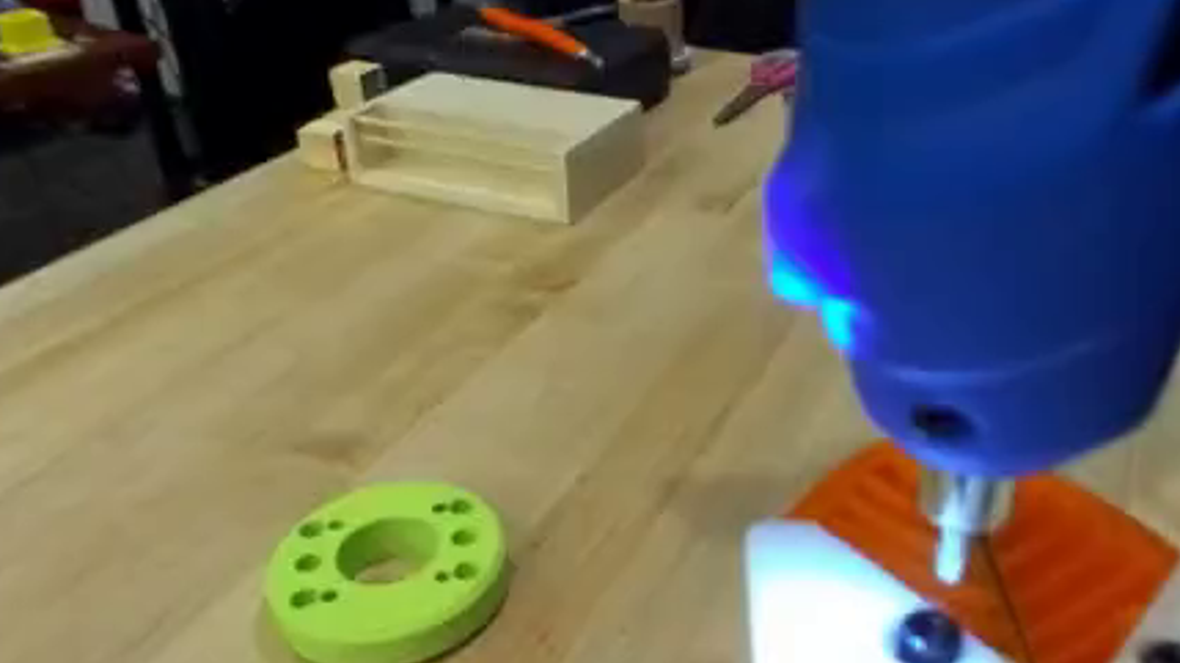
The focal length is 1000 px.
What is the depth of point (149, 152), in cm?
312.8
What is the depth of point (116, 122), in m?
3.364
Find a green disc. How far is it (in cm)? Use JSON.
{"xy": [386, 568], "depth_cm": 39.7}
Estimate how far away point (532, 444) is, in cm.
47.0
